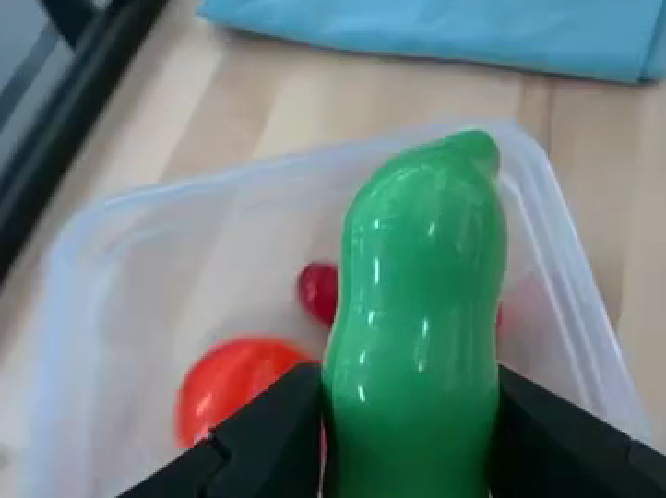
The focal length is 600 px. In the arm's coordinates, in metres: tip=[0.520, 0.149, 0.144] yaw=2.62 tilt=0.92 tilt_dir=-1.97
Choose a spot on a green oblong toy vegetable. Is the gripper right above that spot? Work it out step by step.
Green oblong toy vegetable: at (417, 353)
Going straight down, the gripper lands at: (401, 388)
Offset right in the picture ≈ 0.004 m
Offset up in the picture ≈ -0.003 m
Picture right, in the arm's axes = (cos(yaw), sin(yaw)) = (cos(2.62), sin(2.62)) = (-0.867, 0.498)
Picture up, in the arm's axes = (-sin(yaw), cos(yaw)) = (-0.498, -0.867)
Move = offset right × picture right + offset up × picture up = 0.004 × (-0.867, 0.498) + (-0.003) × (-0.498, -0.867) = (-0.002, 0.005) m
Goal = tip + move = (0.520, 0.149) + (-0.002, 0.005) = (0.518, 0.154) m
Length of the move = √((-0.002)² + 0.005²) = 0.005 m
Lined up (within 0.02 m)? 0.005 < 0.02, so yes
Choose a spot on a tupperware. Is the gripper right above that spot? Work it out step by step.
Tupperware: at (137, 279)
Going straight down, the gripper lands at: (401, 388)
Offset right in the picture ≈ -0.133 m
Offset up in the picture ≈ 0.113 m
Picture right, in the arm's axes = (cos(yaw), sin(yaw)) = (cos(2.62), sin(2.62)) = (-0.867, 0.498)
Picture up, in the arm's axes = (-sin(yaw), cos(yaw)) = (-0.498, -0.867)
Move = offset right × picture right + offset up × picture up = -0.133 × (-0.867, 0.498) + 0.113 × (-0.498, -0.867) = (0.059, -0.164) m
Goal = tip + move = (0.520, 0.149) + (0.059, -0.164) = (0.579, -0.015) m
Length of the move = √(0.059² + (-0.164)²) = 0.174 m
Lined up (within 0.02 m)? 0.174 ≥ 0.02, so no
